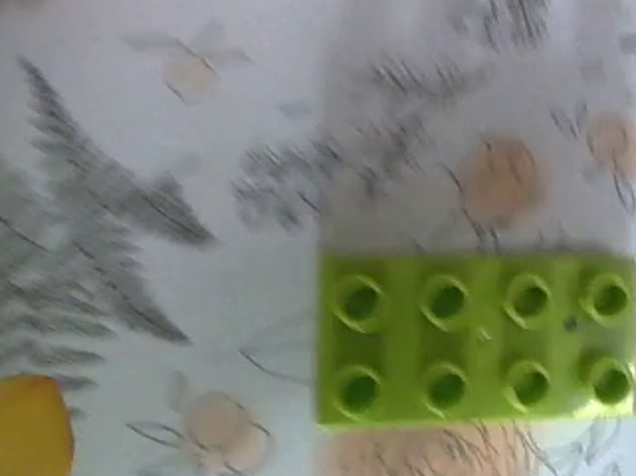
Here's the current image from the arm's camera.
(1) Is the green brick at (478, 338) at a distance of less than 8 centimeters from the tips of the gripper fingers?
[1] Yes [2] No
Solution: 1
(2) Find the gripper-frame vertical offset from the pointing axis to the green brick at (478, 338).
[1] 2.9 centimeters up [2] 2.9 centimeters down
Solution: 2
